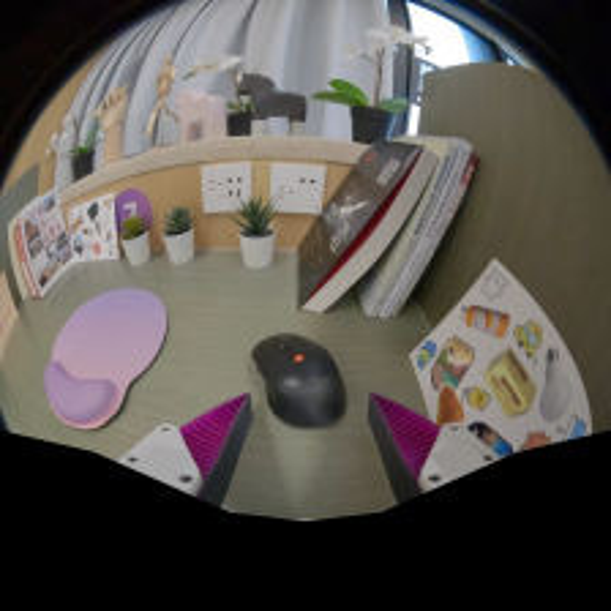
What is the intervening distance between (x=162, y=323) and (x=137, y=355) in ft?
0.191

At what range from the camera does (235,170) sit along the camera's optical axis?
13.23 inches

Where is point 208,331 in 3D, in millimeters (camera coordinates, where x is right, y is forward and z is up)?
(-117, 270, -32)

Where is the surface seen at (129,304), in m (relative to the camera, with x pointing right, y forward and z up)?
(-0.264, 0.285, 0.001)

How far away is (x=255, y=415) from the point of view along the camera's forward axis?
195 mm

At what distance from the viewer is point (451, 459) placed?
0.065 metres

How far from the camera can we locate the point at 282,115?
35.1 cm

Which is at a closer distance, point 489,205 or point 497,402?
point 497,402

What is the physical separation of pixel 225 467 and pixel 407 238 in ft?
0.867

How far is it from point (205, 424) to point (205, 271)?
311 mm

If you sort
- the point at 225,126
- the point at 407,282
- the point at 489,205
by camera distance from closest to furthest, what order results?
the point at 489,205, the point at 407,282, the point at 225,126

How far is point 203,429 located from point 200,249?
403 mm

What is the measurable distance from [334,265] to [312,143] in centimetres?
22.3

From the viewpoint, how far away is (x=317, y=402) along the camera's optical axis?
182 millimetres

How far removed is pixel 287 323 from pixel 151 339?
0.172 m

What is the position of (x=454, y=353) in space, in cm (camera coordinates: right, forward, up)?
(14.7, 20.0, -4.8)

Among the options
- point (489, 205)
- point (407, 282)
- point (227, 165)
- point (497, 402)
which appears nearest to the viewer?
point (497, 402)

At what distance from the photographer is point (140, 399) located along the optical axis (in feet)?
0.602

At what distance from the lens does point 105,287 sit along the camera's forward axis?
1.034 ft

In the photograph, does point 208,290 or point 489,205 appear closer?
point 489,205

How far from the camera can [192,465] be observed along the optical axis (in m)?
0.068

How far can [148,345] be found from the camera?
0.769ft

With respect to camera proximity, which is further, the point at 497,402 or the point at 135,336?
the point at 135,336
